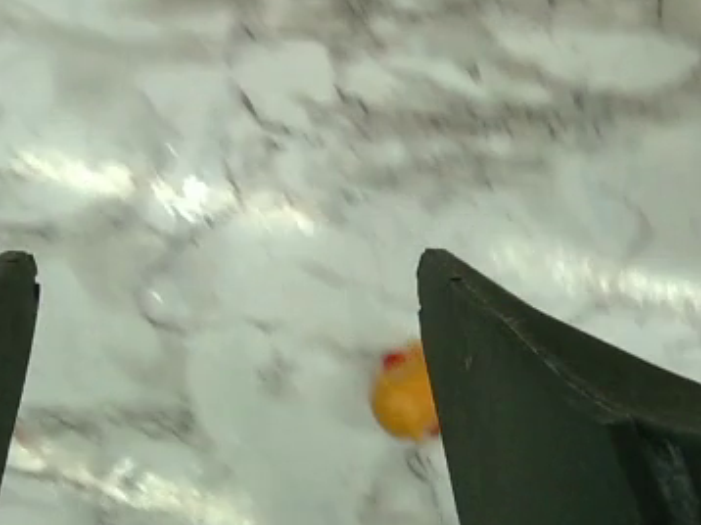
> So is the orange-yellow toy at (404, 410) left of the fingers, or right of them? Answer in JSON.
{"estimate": "right"}
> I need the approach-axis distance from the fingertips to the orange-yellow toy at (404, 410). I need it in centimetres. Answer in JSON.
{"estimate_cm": 1.6}
